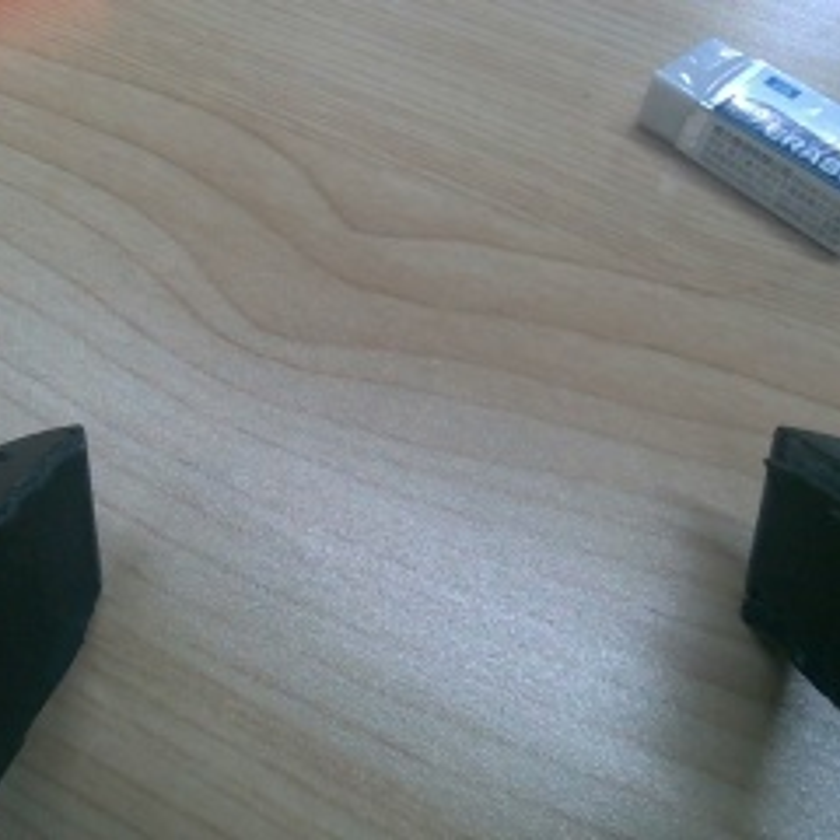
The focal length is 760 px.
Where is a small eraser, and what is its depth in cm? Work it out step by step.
Pixel: (792, 148)
Endpoints: (749, 197), (811, 87)
Size in pixels = √((811 − 749)² + (197 − 87)²) = 126 px
Real size ≈ 2.0 cm
Distance from the camera = focal length × real size ÷ size in pixels = 760 × 2.0 ÷ 126 = 12.1 cm
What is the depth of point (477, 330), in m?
0.119
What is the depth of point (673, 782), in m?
0.089
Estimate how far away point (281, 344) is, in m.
0.118
